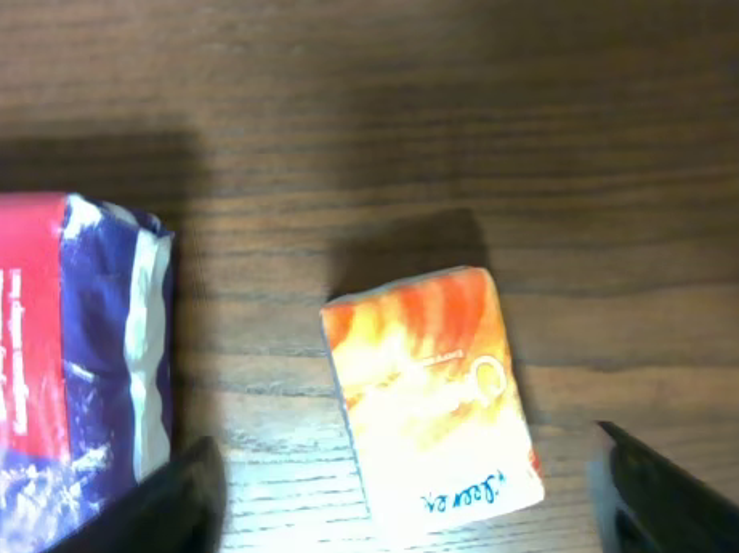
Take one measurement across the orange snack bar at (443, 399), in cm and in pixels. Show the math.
Actual size: about 4.7 cm
Edge pixels: (348, 423), (515, 381)
Apparent size = sqrt((515 - 348)^2 + (423 - 381)^2) = 172 px
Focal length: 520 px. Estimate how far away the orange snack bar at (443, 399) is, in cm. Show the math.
Depth = focal length * actual size / apparent size = 520 * 4.7 / 172 = 14.2 cm
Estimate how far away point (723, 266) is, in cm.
17.7
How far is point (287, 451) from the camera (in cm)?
17.9
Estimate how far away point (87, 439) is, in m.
0.125
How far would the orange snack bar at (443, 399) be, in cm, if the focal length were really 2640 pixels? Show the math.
Depth = focal length * actual size / apparent size = 2640 * 4.7 / 172 = 72.1 cm
